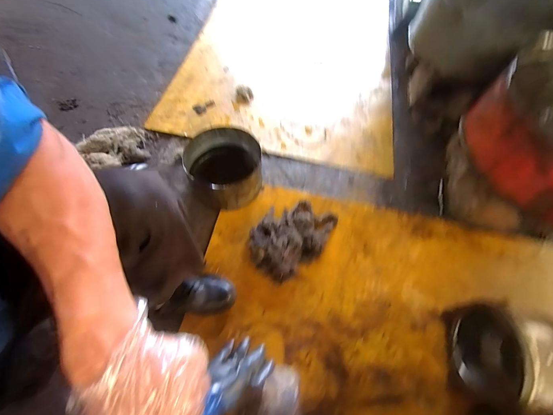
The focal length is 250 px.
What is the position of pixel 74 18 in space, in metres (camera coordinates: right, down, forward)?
(-0.903, -0.847, 1.110)

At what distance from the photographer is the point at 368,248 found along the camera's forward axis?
2.668 ft

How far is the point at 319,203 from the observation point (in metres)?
0.87

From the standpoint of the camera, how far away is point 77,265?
0.739ft

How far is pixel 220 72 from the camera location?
1.12 m

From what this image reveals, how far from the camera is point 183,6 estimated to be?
1.24 meters

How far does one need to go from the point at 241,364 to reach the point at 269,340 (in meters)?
0.32

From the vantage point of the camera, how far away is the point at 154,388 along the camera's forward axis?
221 millimetres

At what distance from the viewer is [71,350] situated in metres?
0.20

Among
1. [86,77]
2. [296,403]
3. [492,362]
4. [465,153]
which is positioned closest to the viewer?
[296,403]

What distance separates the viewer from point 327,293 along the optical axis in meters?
0.75

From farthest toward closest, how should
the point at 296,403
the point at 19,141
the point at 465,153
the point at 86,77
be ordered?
the point at 86,77
the point at 465,153
the point at 296,403
the point at 19,141

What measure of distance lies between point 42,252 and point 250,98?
3.223 feet

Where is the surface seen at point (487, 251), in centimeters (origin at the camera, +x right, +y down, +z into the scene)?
(71.8, 15.0, 84.9)

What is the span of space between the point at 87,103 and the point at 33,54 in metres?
0.37

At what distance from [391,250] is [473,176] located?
0.40 m

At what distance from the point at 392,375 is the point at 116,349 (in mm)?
728

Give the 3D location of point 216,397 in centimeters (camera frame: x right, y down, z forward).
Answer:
(-8.2, 26.1, 34.3)

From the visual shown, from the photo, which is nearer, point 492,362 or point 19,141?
point 19,141

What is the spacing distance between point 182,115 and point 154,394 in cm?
98.9

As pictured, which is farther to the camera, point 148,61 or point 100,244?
point 148,61

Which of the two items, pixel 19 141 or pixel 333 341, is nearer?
pixel 19 141

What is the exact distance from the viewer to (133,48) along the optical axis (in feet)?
3.63
